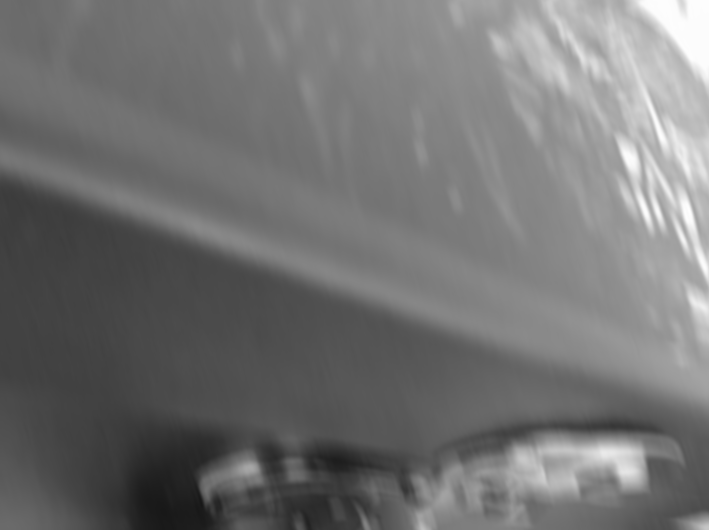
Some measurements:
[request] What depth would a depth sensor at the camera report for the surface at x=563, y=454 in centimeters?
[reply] About 6.3cm.
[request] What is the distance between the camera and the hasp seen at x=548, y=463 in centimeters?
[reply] About 6.4cm.
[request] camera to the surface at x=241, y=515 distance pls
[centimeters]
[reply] About 7.6cm.
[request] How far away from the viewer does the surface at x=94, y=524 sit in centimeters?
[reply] About 8.8cm.
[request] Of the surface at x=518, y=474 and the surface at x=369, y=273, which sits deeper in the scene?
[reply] The surface at x=518, y=474.
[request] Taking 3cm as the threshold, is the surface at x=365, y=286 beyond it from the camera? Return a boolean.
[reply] True
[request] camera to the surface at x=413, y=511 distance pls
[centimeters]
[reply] About 8.0cm.
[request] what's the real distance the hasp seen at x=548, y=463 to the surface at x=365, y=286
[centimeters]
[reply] About 2.9cm.
